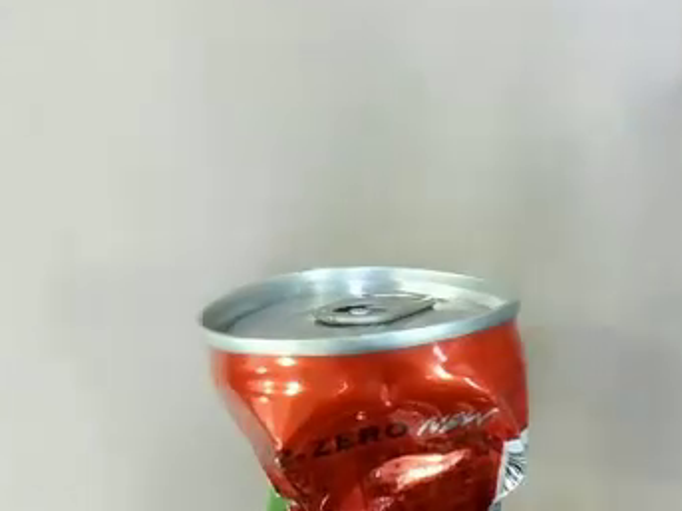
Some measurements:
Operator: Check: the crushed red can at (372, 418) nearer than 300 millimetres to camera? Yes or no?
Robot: yes
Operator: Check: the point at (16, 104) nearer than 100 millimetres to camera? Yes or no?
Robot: no
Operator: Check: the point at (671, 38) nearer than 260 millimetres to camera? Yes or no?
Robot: yes
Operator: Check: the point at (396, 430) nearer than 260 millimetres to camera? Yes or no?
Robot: yes
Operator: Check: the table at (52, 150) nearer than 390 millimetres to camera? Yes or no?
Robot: yes
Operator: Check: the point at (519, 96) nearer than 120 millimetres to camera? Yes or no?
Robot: no
